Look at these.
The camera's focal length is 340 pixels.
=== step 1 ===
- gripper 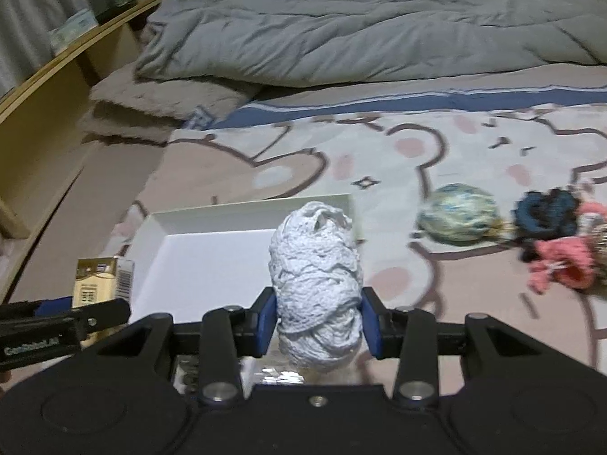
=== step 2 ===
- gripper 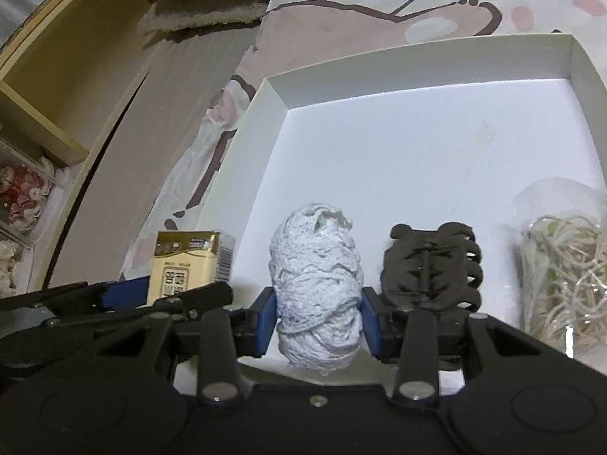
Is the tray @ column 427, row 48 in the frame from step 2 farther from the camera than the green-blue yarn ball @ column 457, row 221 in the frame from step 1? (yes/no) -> No
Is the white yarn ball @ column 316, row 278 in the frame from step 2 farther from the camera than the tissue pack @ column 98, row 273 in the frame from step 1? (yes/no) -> No
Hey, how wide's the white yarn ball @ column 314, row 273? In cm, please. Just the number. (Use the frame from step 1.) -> 3.6
